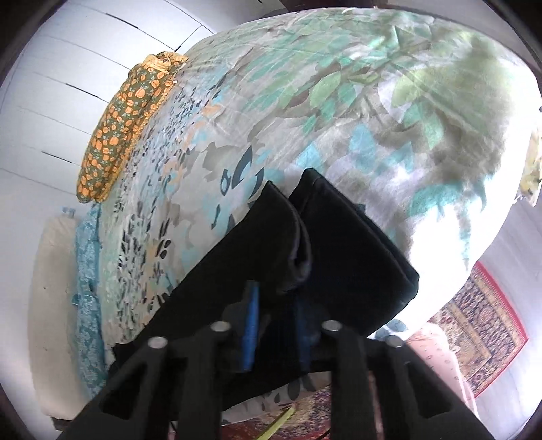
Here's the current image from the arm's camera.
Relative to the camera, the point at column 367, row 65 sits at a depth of 0.164 meters.
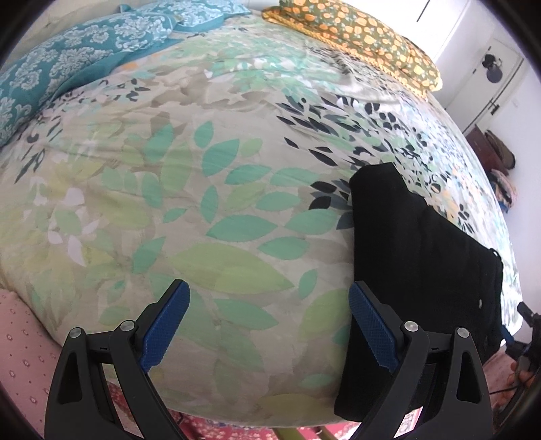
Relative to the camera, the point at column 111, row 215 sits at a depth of 0.154 meters.
